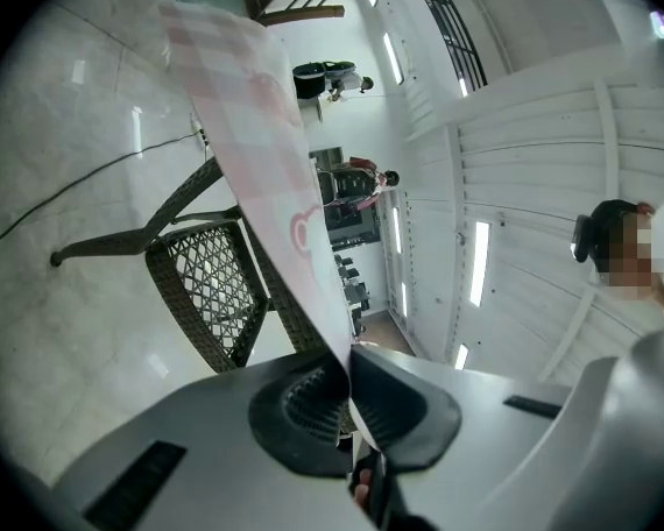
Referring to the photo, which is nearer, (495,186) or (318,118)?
(495,186)

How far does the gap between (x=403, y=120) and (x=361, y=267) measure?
3.77 metres

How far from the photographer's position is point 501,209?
1658 millimetres

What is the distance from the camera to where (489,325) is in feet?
7.32

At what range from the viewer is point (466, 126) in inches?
66.72

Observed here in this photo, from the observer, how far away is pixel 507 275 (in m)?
1.78

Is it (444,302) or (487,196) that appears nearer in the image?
(487,196)

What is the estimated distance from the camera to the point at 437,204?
120.72 inches

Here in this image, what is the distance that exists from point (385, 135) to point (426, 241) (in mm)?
2507

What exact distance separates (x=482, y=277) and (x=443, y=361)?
2843 millimetres

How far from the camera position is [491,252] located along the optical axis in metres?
2.01

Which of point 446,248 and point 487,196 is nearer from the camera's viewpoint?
point 487,196

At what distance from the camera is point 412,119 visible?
2620 mm

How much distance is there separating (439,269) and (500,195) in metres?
2.18

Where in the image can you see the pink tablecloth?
[262, 163]

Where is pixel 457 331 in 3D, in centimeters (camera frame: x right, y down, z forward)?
(269.5, 145.9, 317.7)

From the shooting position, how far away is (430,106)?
213.3 centimetres

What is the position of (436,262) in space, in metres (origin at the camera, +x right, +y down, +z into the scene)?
(2.355, -0.059, 3.599)
